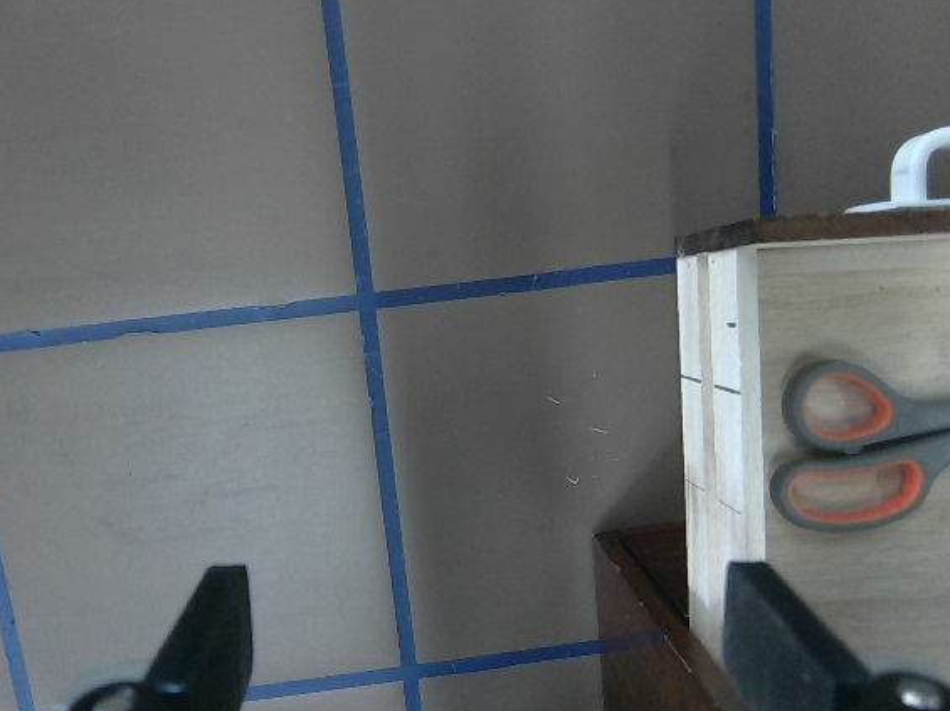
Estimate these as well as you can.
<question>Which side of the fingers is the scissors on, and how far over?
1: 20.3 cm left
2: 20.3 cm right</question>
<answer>2: 20.3 cm right</answer>
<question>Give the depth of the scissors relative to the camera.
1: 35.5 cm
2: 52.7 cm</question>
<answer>1: 35.5 cm</answer>
